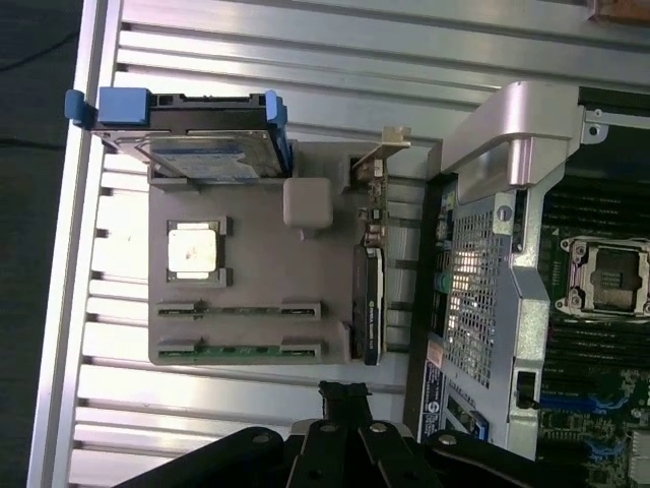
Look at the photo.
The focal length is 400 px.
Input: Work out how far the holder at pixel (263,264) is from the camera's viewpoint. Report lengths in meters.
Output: 0.372 m
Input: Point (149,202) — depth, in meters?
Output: 0.372 m
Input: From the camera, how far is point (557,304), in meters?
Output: 0.364 m
